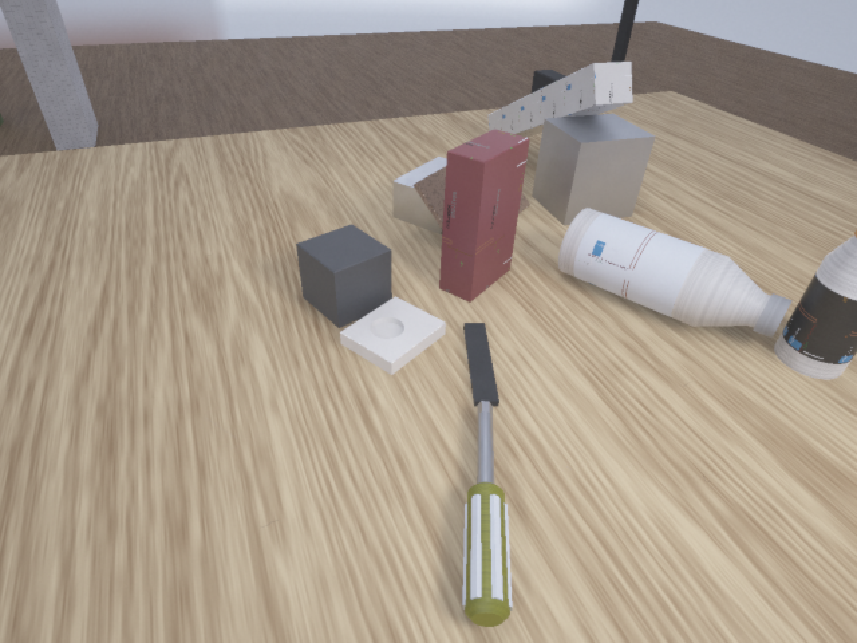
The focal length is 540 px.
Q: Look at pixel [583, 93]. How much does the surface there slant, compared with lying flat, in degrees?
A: around 90°
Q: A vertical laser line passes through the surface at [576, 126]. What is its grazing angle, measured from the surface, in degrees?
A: around 90°
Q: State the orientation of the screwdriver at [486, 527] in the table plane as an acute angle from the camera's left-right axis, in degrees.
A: around 86°
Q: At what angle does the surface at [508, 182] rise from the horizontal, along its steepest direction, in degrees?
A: around 90°
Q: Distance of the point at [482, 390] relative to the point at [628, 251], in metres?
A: around 0.17 meters
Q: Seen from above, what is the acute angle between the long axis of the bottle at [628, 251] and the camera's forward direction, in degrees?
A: around 52°
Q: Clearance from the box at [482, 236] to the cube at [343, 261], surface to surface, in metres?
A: around 0.05 meters
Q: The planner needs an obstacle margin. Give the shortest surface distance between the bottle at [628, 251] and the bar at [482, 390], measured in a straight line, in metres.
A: around 0.10 meters
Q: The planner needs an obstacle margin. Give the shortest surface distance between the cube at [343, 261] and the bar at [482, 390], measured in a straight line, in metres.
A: around 0.06 meters
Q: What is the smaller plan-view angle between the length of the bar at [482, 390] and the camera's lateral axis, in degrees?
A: around 88°
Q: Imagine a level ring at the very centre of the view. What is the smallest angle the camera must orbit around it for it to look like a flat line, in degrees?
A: around 38°
